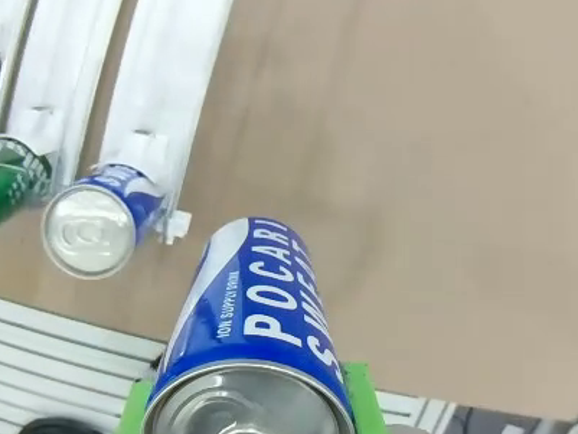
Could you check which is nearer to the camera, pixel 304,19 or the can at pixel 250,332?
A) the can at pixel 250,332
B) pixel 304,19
A)
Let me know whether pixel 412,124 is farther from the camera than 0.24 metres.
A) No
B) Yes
B)
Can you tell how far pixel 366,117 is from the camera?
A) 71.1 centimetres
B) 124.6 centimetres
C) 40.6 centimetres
C)
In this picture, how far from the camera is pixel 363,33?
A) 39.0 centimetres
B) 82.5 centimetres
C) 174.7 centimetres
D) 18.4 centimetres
A)
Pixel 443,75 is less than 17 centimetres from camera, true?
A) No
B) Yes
A)
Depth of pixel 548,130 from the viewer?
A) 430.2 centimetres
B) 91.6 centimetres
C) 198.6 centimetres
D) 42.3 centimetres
D)
